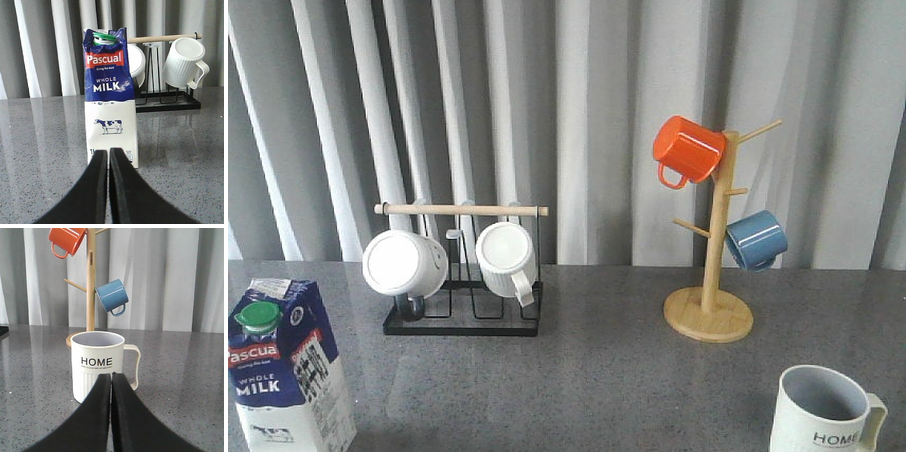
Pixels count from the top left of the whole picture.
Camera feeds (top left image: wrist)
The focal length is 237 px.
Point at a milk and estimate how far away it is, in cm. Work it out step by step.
Location: (108, 101)
Opposite edges: (85, 99), (133, 97)
Apparent size = √((133 − 85)² + (99 − 97)²) = 48 px
Real size ≈ 6.4 cm
Depth = focal length × real size / apparent size = 237 × 6.4 / 48 = 31.6 cm
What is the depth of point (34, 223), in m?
0.060
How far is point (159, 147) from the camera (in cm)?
40.8
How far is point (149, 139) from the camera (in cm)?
44.2
